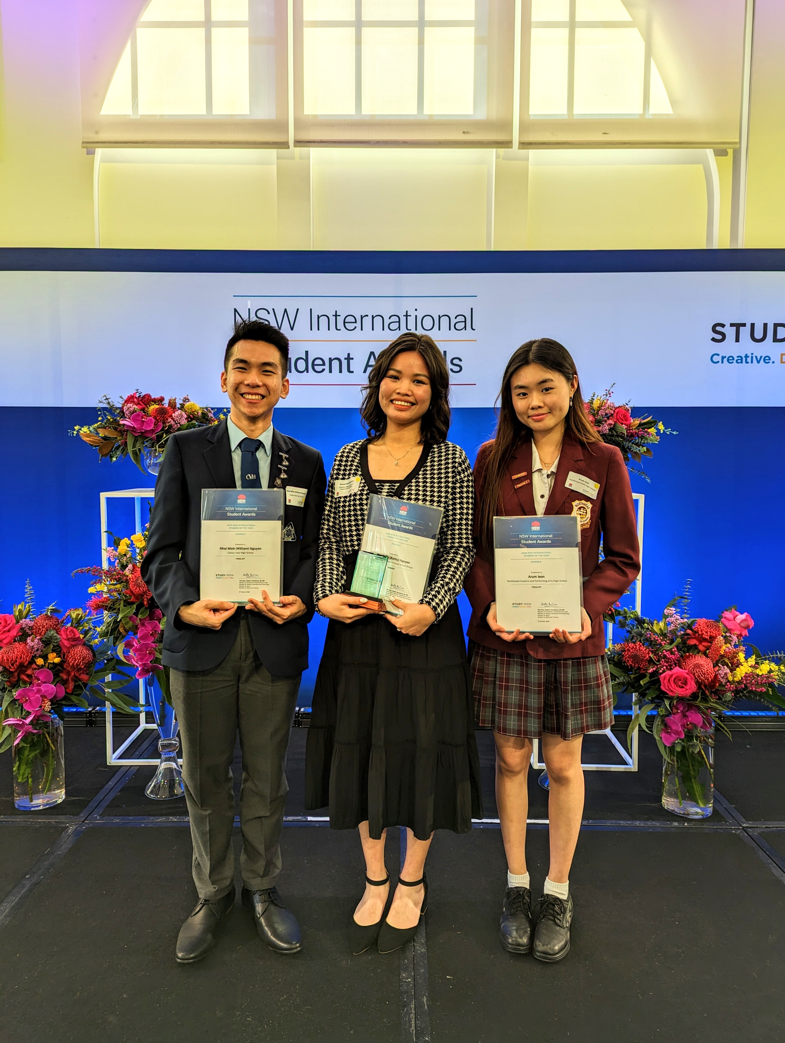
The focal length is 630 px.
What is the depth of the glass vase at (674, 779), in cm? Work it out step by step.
Endpoints: (706, 744), (705, 818)
Real span ≈ 30.5 cm
Apparent span = sqrt((706 - 705)^2 + (818 - 744)^2) = 74 px
Distance from the camera = focal length * real span / apparent span = 630 * 30.5 / 74 = 259.7 cm
